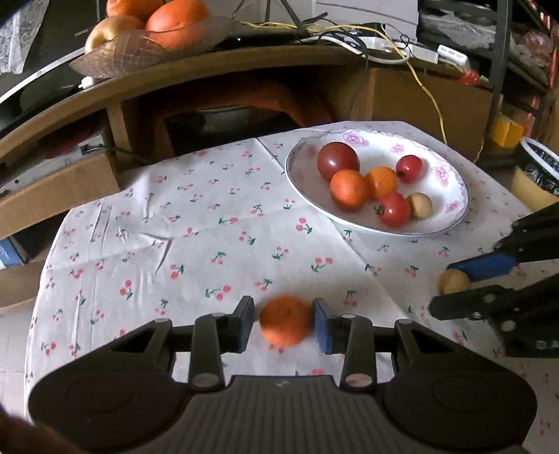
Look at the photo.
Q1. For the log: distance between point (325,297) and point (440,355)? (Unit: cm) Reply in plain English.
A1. The distance is about 11.5 centimeters.

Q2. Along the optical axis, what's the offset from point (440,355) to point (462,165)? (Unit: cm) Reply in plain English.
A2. About 23.6 centimeters further away.

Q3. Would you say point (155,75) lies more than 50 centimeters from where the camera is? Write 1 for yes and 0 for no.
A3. 0

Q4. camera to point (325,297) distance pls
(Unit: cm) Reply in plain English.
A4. It's 17.7 centimeters away.

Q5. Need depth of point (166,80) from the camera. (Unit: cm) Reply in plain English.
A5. It's roughly 24.5 centimeters from the lens.

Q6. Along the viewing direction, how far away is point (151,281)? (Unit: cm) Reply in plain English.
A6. Roughly 18.7 centimeters from the viewpoint.

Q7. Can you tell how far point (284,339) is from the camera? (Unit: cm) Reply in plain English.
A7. Its depth is about 14.1 centimeters.

